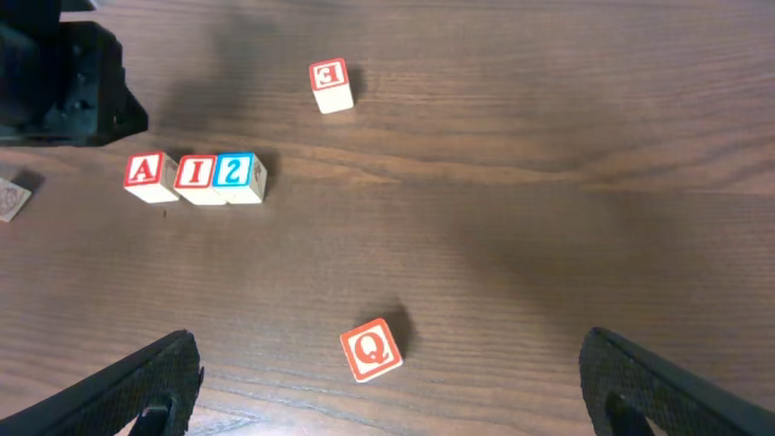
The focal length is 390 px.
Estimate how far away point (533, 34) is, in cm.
36.2
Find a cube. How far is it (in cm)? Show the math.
Location: (329, 78)
Edges: (325, 60), (336, 110)
Size in pixels = sqrt((336 - 325)^2 + (110 - 60)^2) = 51 px
Physical size: about 4.1 cm
Depth = focal length * physical size / size in pixels = 390 * 4.1 / 51 = 31.4 cm
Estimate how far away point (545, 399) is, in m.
0.249
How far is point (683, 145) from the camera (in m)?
0.306
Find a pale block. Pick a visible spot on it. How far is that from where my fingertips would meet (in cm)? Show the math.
Where the fingertips would meet: pixel (382, 360), depth: about 9.5 cm
Pale block: pixel (240, 171), depth: about 29.8 cm
Ahead = object depth - fingertip depth = 29.8 - 9.5 = 20.3 cm
Right of the fingertips: about -10.9 cm
Down from the fingertips: about -6.9 cm
Distance = sqrt(ahead^2 + right^2 + down^2) = sqrt(20.3^2 + (-10.9)^2 + (-6.9)^2) = 24.1 cm
